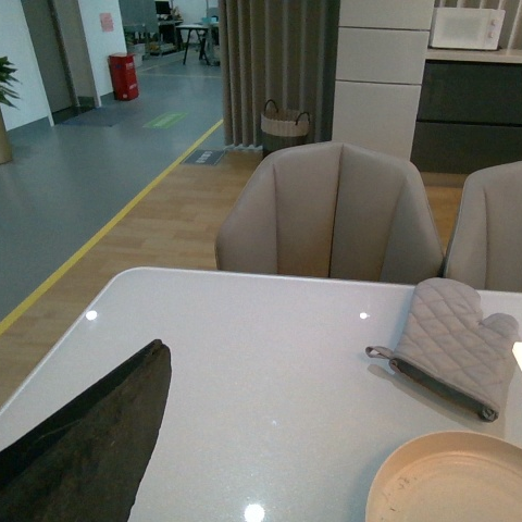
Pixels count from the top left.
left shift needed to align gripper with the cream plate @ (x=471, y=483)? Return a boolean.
false
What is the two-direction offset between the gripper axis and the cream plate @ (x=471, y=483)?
right by 15.7 centimeters / down by 33.8 centimeters
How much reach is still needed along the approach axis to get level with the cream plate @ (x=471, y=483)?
roughly 18.9 centimeters
